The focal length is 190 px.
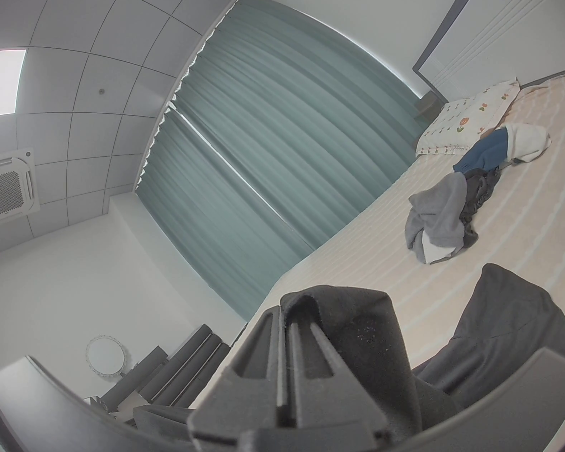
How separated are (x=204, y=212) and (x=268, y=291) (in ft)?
4.145

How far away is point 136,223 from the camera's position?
2.351 metres

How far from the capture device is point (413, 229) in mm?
481

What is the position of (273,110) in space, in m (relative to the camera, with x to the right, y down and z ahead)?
(-0.083, -1.079, 1.546)

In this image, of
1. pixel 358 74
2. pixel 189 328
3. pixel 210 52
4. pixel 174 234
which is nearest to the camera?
pixel 358 74

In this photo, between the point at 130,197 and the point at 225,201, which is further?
the point at 130,197

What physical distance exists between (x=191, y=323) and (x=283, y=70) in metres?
3.239

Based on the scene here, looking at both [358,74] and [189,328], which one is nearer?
[358,74]

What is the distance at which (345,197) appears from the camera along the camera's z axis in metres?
1.611

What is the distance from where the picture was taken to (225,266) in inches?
93.80

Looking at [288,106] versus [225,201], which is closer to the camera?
[288,106]

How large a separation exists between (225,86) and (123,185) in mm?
2201

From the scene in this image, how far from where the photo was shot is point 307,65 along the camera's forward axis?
1.309 m

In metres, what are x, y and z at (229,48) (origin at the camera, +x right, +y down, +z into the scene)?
(-0.574, -1.879, 1.427)

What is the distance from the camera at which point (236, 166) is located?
1.860 meters

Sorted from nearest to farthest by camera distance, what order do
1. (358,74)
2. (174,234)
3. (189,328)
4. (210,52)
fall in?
(358,74)
(210,52)
(189,328)
(174,234)

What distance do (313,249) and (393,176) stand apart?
1.028m

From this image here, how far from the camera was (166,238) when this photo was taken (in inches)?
101.91

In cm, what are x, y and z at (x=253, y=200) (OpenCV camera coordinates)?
(-30.2, -26.7, 192.3)

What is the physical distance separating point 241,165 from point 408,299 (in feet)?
5.936

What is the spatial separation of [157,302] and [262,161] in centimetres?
235.0

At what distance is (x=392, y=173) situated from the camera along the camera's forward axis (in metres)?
1.414

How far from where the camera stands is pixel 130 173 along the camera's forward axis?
7.426 ft
